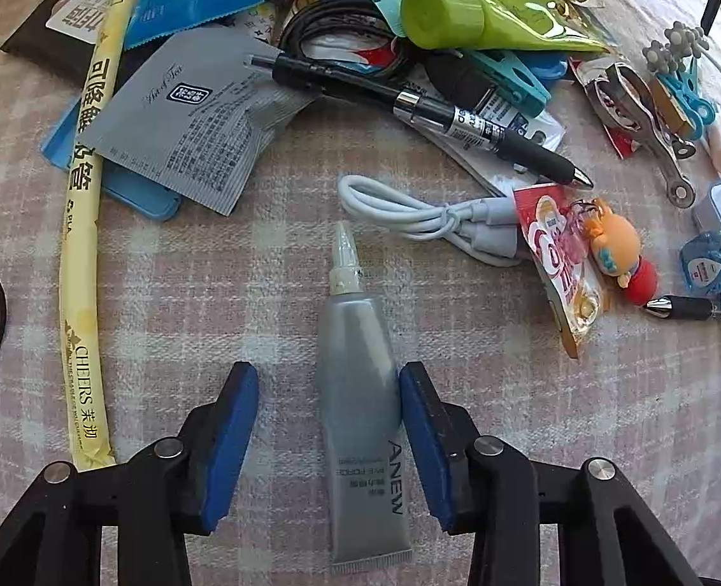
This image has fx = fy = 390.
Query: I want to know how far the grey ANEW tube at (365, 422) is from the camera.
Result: Approx. 11.5 centimeters.
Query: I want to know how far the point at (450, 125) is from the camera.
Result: Approx. 12.2 centimeters.
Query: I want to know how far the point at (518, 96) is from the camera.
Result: Approx. 13.5 centimeters.
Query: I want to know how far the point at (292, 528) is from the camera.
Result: Approx. 11.4 centimeters.
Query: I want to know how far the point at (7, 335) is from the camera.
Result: Approx. 11.1 centimeters.
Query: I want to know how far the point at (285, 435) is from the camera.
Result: Approx. 12.0 centimeters.
